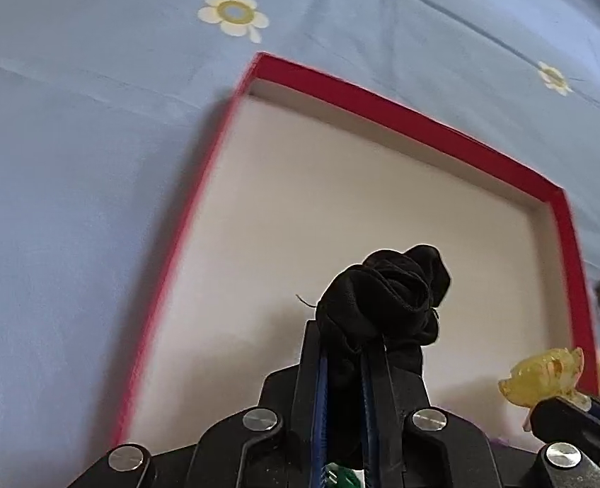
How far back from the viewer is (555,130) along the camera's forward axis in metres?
0.318

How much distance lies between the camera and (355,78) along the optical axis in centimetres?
25.9

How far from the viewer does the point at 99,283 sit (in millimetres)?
157

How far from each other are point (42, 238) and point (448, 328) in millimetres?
186

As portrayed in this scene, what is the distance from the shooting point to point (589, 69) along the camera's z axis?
0.416 meters

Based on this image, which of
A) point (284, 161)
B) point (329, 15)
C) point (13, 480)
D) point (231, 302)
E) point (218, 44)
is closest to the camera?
point (13, 480)

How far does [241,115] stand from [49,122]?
9.9cm

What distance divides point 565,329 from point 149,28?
297 millimetres

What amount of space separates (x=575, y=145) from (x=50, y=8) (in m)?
0.417

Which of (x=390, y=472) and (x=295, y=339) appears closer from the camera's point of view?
(x=390, y=472)

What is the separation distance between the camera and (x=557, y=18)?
453 mm

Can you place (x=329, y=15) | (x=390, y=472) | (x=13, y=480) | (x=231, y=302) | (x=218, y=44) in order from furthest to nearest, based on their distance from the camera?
(x=329, y=15) → (x=218, y=44) → (x=231, y=302) → (x=13, y=480) → (x=390, y=472)

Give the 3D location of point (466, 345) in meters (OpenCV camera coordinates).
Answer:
(0.080, 0.050, 0.198)

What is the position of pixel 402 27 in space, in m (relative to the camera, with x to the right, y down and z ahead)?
(0.078, -0.169, 0.305)

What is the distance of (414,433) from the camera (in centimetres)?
7.5

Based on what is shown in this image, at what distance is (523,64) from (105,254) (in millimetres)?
387

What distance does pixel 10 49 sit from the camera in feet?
0.614

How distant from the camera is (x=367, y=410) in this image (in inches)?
3.34

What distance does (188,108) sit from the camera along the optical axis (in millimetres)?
207

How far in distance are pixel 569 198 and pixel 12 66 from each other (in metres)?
0.379

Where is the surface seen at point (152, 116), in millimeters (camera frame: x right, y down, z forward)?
(-73, -61, 199)

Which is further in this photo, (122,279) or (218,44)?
(218,44)

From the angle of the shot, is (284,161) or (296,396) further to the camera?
(284,161)
